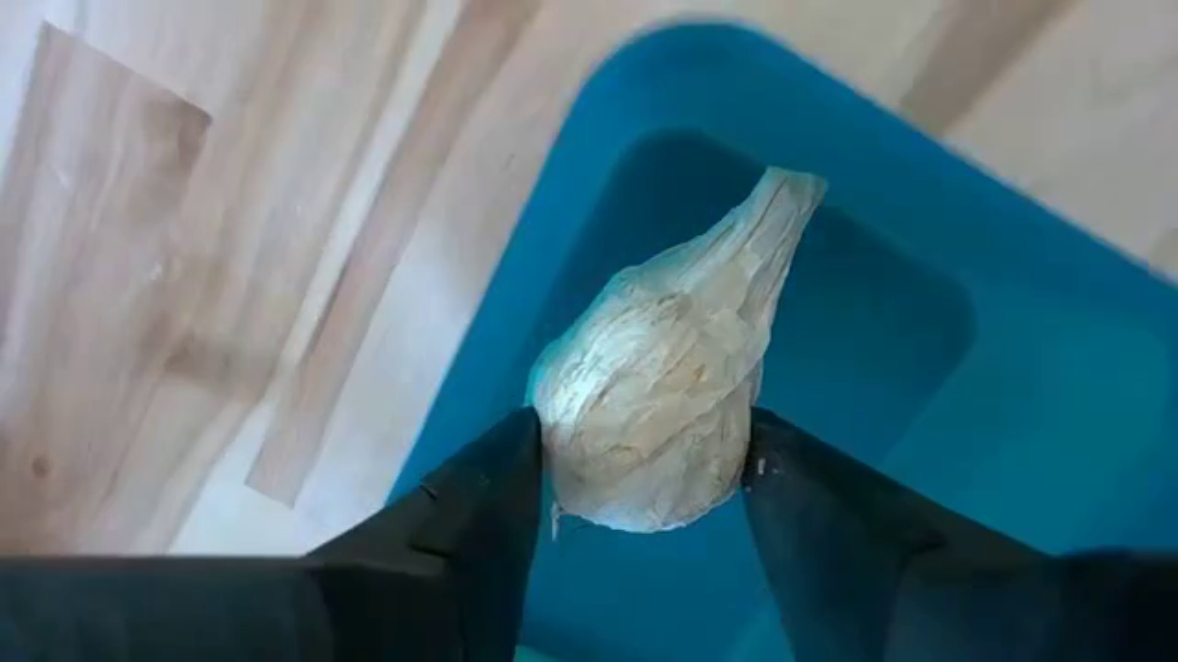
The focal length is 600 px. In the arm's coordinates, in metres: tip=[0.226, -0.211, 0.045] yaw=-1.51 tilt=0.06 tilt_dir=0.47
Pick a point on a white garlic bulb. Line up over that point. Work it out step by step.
White garlic bulb: pixel (667, 368)
Going straight down, the gripper lands at: (648, 440)
Offset right in the image ≈ 0.002 m
Offset up in the image ≈ 0.017 m
Image right, in the arm's axes = (cos(yaw), sin(yaw)) = (cos(-1.51), sin(-1.51)) = (0.061, -0.998)
Image up, in the arm's axes = (-sin(yaw), cos(yaw)) = (0.998, 0.061)
Move = offset right · image right + offset up · image up = 0.002 · (0.061, -0.998) + 0.017 · (0.998, 0.061) = (0.017, -0.001) m
Target = tip + move = (0.226, -0.211) + (0.017, -0.001) = (0.243, -0.212) m
Length of the move = √(0.017² + (-0.001)²) = 0.017 m
Lined up before the move (within 0.02 m)? 0.017 < 0.02, so yes
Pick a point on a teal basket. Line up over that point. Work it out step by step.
Teal basket: pixel (958, 423)
Going straight down, the gripper lands at: (648, 440)
Offset right in the image ≈ 0.089 m
Offset up in the image ≈ -0.021 m, ignoring height (the point only appears above the landing spot because of the viewpoint)
Image right, in the arm's axes = (cos(yaw), sin(yaw)) = (cos(-1.51), sin(-1.51)) = (0.061, -0.998)
Image up, in the arm's axes = (-sin(yaw), cos(yaw)) = (0.998, 0.061)
Move = offset right · image right + offset up · image up = 0.089 · (0.061, -0.998) + (-0.021) · (0.998, 0.061) = (-0.016, -0.090) m
Target = tip + move = (0.226, -0.211) + (-0.016, -0.090) = (0.210, -0.301) m
Length of the move = √((-0.016)² + (-0.090)²) = 0.091 m
Lined up before the move (within 0.02 m)? 0.091 ≥ 0.02, so no
